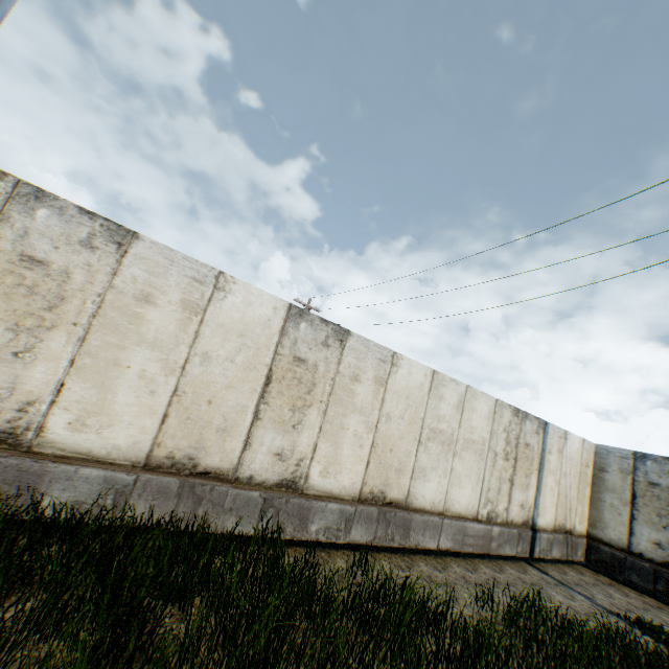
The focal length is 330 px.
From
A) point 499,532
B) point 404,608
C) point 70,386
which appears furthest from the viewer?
point 499,532

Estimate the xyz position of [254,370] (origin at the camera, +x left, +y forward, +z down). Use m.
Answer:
(1.27, 5.30, 0.57)

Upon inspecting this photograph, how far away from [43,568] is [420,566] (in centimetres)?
593

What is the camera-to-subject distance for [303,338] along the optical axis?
578cm

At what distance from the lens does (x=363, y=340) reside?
6453mm

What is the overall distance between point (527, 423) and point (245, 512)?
312 inches

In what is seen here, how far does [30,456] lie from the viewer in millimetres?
3838

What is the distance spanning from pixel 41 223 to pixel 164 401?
2622mm

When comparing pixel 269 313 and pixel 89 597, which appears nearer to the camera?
pixel 89 597

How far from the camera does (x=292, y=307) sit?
18.7 feet

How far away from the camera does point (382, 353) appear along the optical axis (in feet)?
21.9

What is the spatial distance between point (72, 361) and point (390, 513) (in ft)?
19.3

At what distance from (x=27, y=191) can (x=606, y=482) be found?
15.5 meters

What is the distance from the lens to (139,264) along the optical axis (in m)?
4.54

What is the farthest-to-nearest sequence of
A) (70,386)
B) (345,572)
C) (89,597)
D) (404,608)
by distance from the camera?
(345,572)
(70,386)
(404,608)
(89,597)

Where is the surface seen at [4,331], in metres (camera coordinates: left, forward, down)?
(3.75, 3.80, -0.03)

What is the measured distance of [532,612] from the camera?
19.0 ft

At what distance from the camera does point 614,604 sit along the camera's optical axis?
7527 mm

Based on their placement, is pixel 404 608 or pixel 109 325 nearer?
pixel 404 608

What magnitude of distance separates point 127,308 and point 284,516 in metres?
3.93

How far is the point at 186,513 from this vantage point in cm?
464

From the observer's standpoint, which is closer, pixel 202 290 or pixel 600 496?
pixel 202 290

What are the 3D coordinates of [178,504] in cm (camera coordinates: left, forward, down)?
(215, 459, 233)
